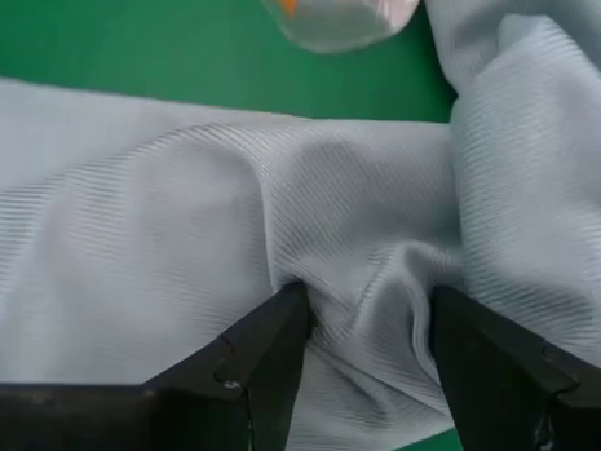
**Question:** Which is at a greater distance from the camera, pixel [393, 274] or pixel [63, 85]?
**Answer:** pixel [63, 85]

**Question:** How far is the pale grey-blue towel at [158, 242] from me, looking through this camera in cm? Number only.
**Answer:** 11.2

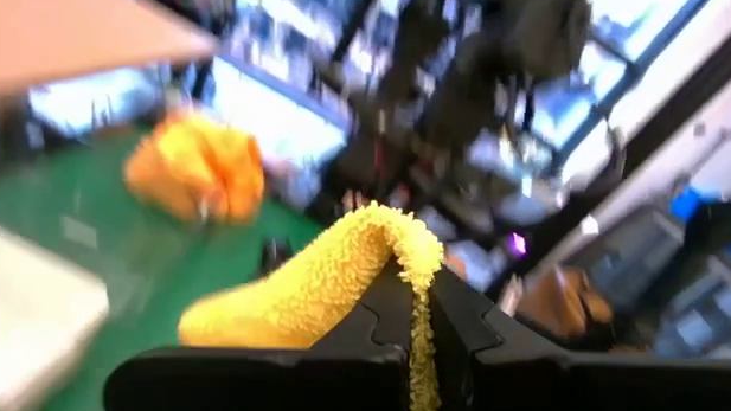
**Question:** Which is at a greater distance from the camera, pixel [212, 14] or pixel [153, 319]?
**Answer:** pixel [212, 14]

**Question:** How far is pixel [151, 179] from me, looking through this camera in cm? Number only.
**Answer:** 50.5

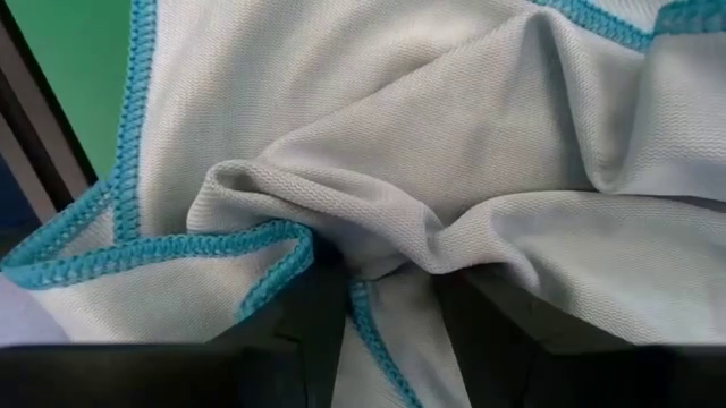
**Question:** How far is pixel [321, 118] from me, looking through this camera in cm? Number only.
**Answer:** 9.0

